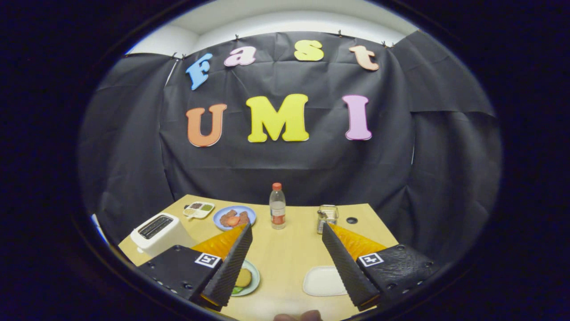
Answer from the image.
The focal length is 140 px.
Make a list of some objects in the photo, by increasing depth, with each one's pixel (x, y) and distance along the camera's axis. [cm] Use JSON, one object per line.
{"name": "clear plastic bottle", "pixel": [277, 198], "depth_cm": 51.6}
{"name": "metal grater", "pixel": [327, 213], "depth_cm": 53.9}
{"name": "blue plate", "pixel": [252, 216], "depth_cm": 61.8}
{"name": "white divided seasoning tray", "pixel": [199, 209], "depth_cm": 63.6}
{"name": "yellow letter", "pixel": [291, 113], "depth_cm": 78.1}
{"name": "orange letter", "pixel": [195, 137], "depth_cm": 82.0}

